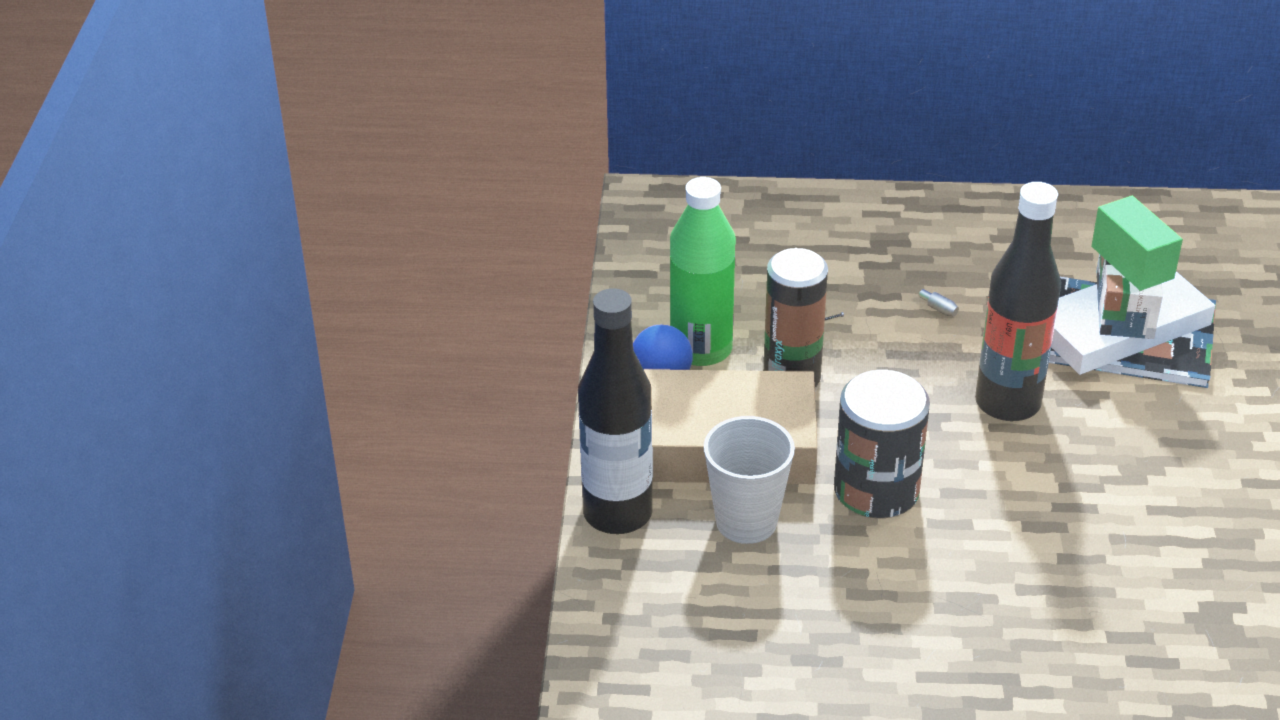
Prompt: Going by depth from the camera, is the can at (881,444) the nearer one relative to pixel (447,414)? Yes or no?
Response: Yes

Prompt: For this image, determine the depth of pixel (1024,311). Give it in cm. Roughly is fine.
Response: Approx. 170 cm

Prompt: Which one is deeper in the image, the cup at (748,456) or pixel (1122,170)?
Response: Pixel (1122,170)

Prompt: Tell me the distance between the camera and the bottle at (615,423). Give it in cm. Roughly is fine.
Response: Approx. 160 cm

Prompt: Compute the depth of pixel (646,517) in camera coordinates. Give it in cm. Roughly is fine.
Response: Approx. 169 cm

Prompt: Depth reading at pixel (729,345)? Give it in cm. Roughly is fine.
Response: Approx. 185 cm

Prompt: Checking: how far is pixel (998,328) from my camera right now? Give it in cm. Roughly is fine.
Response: Approx. 173 cm

